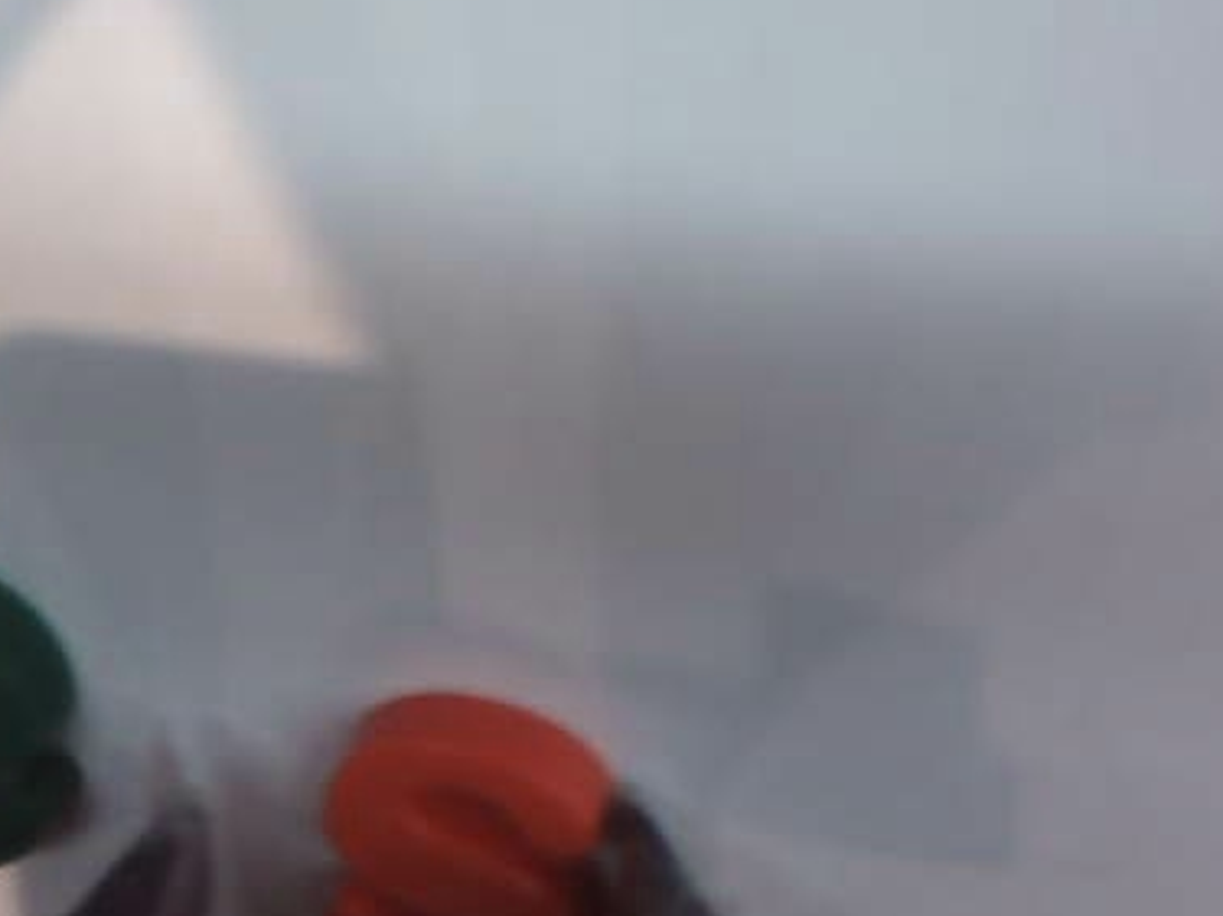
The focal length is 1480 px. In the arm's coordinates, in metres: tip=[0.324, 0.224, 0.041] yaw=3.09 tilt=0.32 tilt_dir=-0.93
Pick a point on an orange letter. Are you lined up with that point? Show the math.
Orange letter: pixel (461, 816)
Going straight down, the gripper lands at: (411, 832)
Offset right in the picture ≈ 0.003 m
Offset up in the picture ≈ 0.002 m
Picture right, in the arm's axes = (cos(yaw), sin(yaw)) = (cos(3.09), sin(3.09)) = (-0.999, 0.052)
Picture up, in the arm's axes = (-sin(yaw), cos(yaw)) = (-0.052, -0.999)
Move = offset right * picture right + offset up * picture up = 0.003 * (-0.999, 0.052) + 0.002 * (-0.052, -0.999) = (-0.003, -0.002) m
Target = tip + move = (0.324, 0.224) + (-0.003, -0.002) = (0.321, 0.222) m
Distance to move = sqrt((-0.003)^2 + (-0.002)^2) = 0.004 m
Lined up (within 0.02 m)? 0.004 < 0.02, so yes
